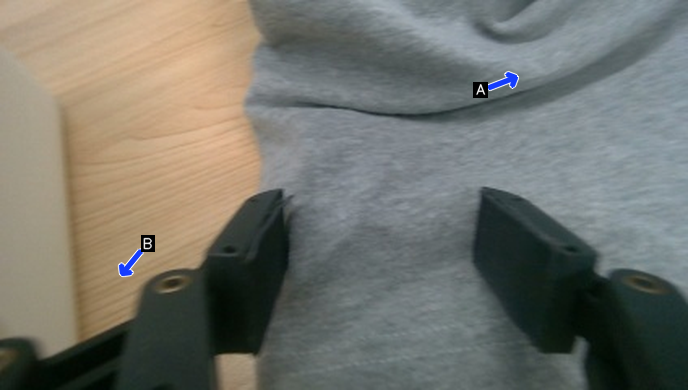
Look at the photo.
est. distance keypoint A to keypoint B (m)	0.150
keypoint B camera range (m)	0.122
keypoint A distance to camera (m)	0.118
